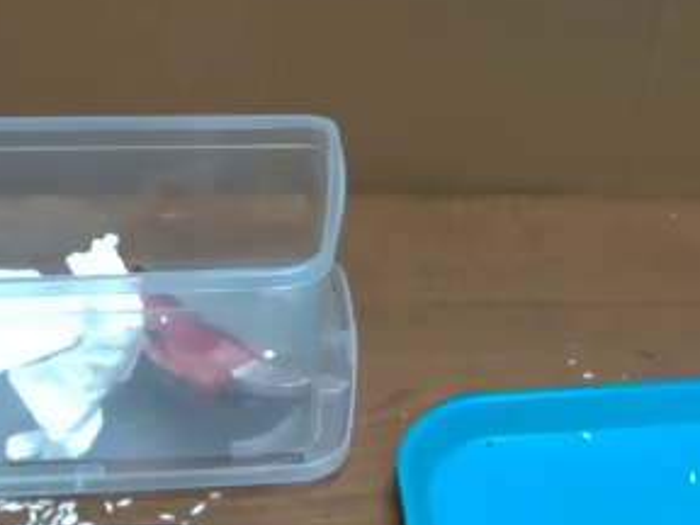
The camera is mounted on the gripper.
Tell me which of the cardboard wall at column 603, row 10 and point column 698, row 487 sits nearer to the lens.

Point column 698, row 487

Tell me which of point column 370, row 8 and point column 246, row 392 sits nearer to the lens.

Point column 246, row 392

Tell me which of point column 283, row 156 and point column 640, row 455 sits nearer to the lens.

Point column 640, row 455

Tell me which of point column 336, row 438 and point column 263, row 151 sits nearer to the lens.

Point column 336, row 438

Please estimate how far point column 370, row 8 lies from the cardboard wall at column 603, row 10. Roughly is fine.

About 0.16 meters

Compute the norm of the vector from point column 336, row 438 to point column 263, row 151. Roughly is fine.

About 0.19 meters

